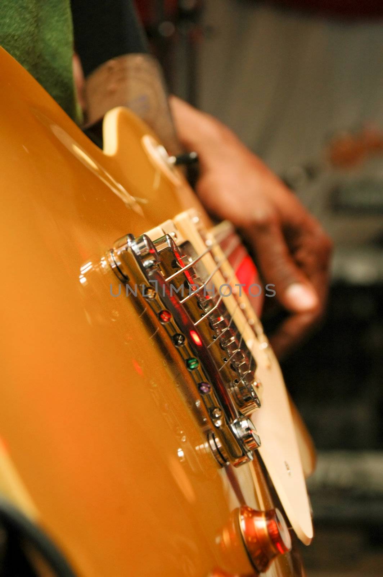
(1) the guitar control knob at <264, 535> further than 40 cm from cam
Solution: nope
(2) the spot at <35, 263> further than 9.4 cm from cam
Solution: yep
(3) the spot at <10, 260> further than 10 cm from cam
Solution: yep
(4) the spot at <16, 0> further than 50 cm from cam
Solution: nope
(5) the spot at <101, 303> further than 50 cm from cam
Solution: nope
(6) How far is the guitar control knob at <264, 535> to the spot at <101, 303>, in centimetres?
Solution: 10.6
